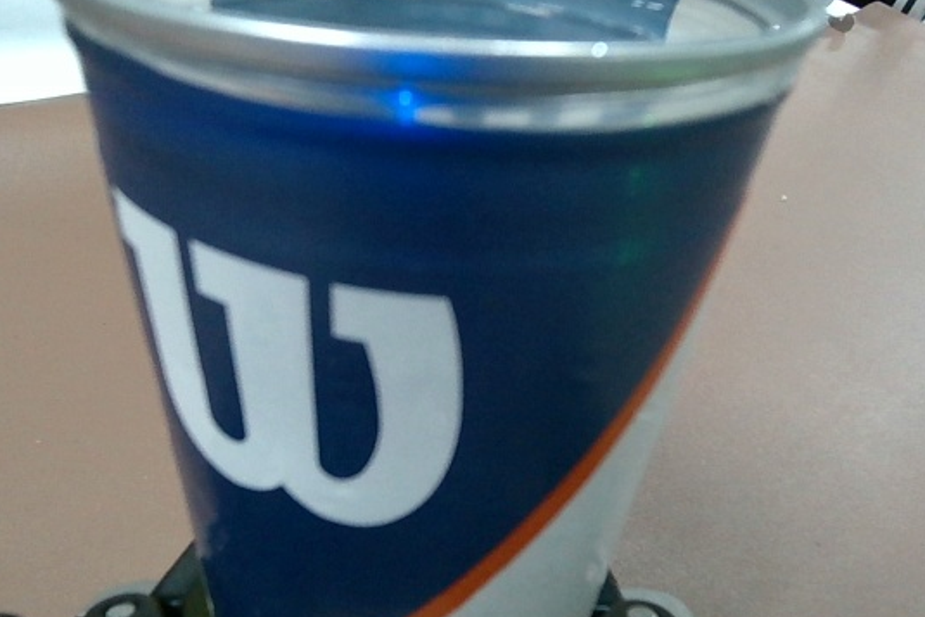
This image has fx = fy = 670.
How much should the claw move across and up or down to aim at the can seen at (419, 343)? Right 8 mm, then up 68 mm.
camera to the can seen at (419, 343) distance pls About 68 mm.
